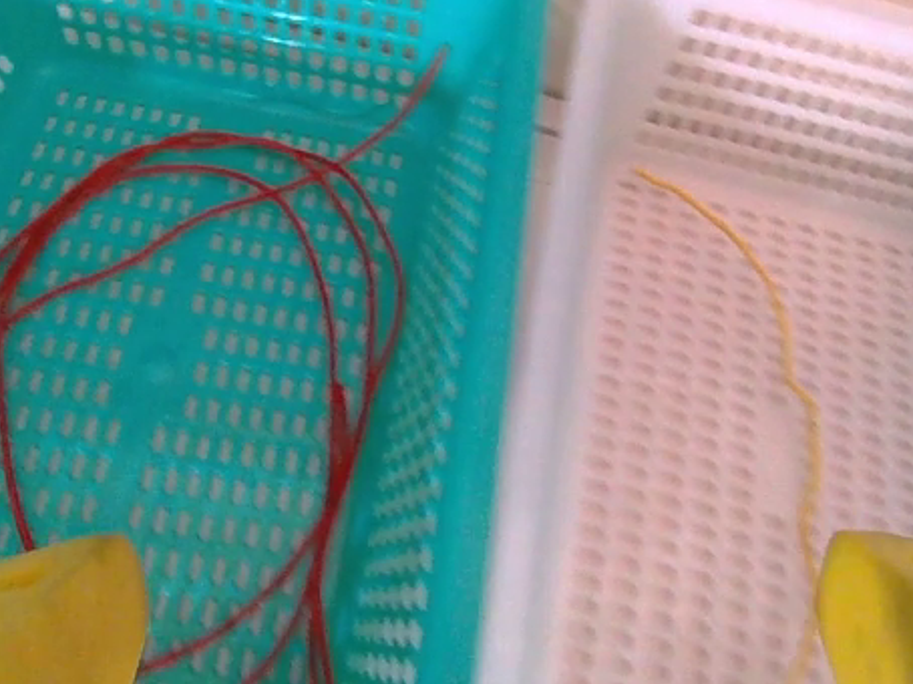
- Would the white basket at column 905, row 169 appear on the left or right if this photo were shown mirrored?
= left
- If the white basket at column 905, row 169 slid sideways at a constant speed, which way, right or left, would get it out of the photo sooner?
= right
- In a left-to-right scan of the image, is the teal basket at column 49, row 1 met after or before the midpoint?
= before
